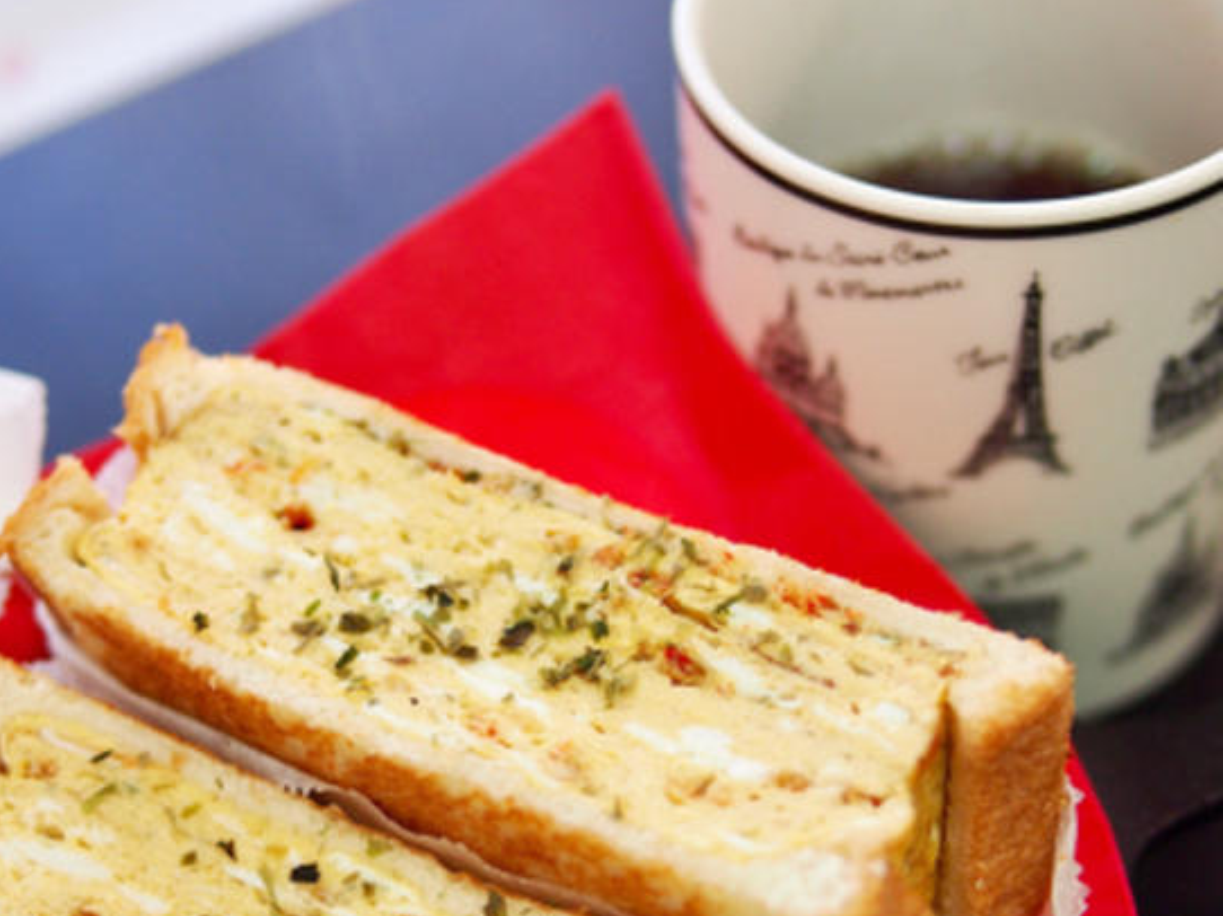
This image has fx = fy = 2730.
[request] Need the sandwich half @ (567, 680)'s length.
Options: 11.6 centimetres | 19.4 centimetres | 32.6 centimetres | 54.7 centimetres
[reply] 11.6 centimetres
